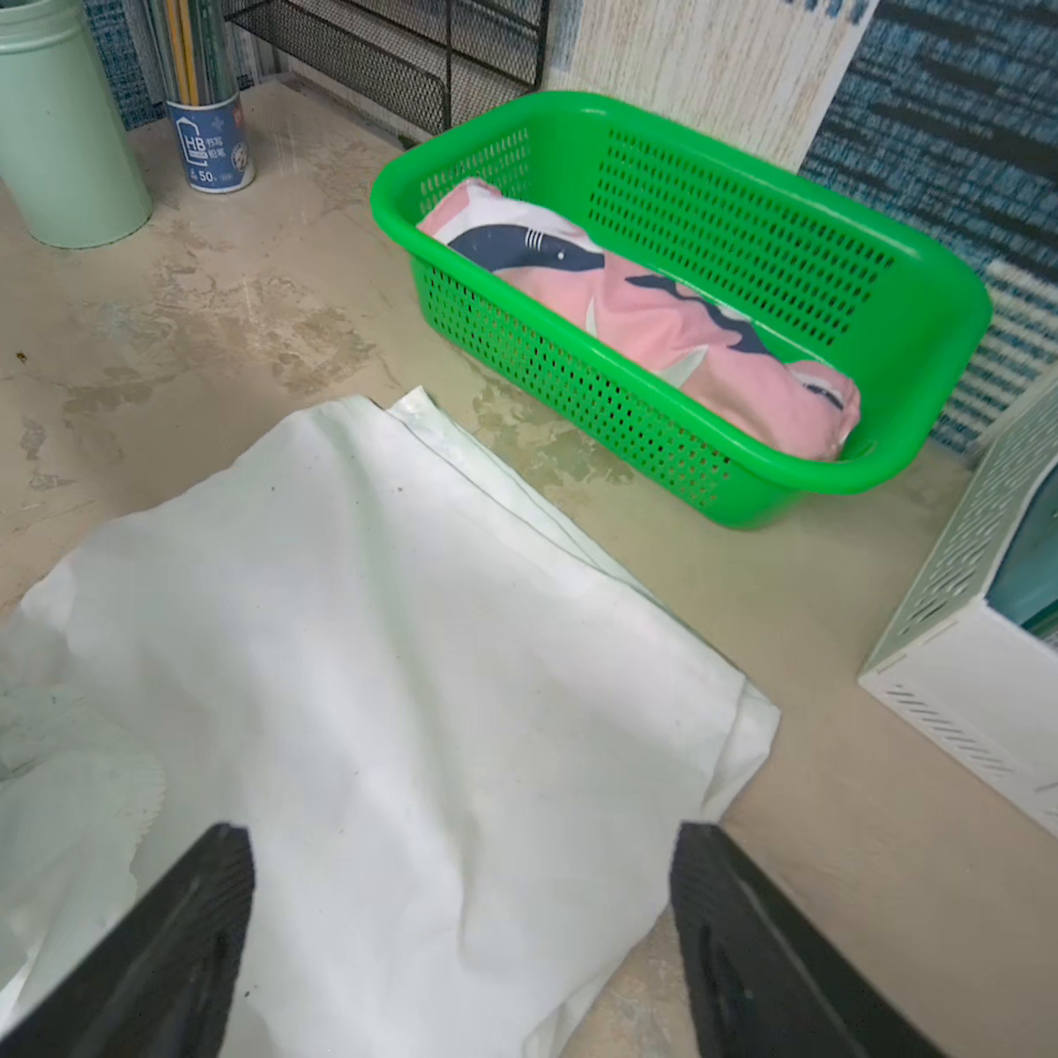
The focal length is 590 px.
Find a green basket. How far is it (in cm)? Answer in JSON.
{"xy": [852, 292], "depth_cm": 44.8}
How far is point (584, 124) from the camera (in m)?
0.507
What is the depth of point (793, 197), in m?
0.443
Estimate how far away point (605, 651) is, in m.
0.341
